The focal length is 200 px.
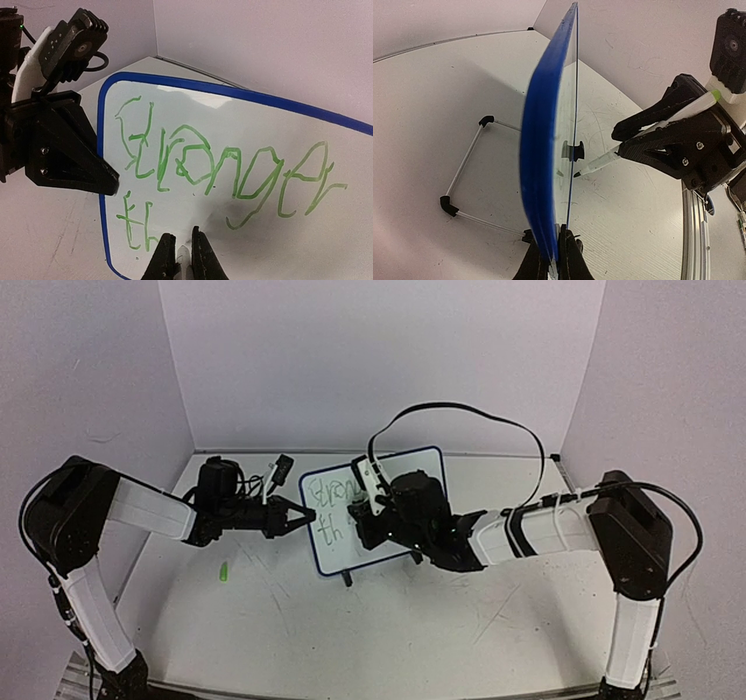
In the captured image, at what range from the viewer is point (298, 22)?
323 mm

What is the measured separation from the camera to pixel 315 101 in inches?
15.55

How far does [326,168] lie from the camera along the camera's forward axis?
96 millimetres

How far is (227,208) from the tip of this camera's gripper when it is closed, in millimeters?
40

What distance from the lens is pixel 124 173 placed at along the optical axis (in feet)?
0.465

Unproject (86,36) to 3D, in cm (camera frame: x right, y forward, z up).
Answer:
(-6.4, 11.2, 7.0)

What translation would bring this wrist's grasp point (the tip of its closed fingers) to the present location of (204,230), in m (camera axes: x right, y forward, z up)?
(0.013, 0.038, -0.013)

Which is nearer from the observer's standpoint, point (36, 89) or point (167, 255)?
point (167, 255)

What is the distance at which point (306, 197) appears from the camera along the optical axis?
10.4 centimetres

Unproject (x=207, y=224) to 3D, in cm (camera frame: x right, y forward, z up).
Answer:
(1.8, 13.0, -5.8)

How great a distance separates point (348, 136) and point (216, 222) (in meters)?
0.101

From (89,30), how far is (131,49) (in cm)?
54.4

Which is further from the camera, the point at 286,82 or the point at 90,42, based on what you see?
the point at 286,82

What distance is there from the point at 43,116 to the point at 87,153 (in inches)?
1.80

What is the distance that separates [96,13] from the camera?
43.9 cm

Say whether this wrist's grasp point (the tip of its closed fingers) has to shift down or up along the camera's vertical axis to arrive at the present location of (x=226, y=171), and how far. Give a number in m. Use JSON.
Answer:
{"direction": "up", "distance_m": 0.033}

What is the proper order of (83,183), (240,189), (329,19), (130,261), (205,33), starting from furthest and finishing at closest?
(205,33), (329,19), (130,261), (83,183), (240,189)

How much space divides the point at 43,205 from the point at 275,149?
1.120 feet

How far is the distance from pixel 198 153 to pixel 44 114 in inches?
4.64

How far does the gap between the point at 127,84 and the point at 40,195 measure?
29.2 centimetres

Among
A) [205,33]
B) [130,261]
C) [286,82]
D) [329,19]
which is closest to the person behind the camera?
[130,261]

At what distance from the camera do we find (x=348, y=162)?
0.297 ft

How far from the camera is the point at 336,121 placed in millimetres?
89

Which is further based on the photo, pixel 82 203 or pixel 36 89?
pixel 82 203

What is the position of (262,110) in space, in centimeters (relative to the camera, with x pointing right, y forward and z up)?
(4.3, 10.2, 1.6)

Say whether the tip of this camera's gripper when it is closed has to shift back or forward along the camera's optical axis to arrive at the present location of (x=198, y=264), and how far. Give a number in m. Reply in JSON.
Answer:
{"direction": "back", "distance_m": 0.025}

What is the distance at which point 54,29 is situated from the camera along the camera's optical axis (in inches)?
4.09
